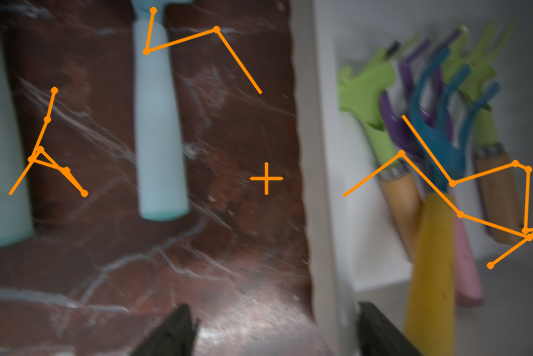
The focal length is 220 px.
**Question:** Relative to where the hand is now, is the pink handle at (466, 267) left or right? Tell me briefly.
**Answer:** Right!

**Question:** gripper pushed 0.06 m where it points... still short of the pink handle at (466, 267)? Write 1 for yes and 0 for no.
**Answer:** 1

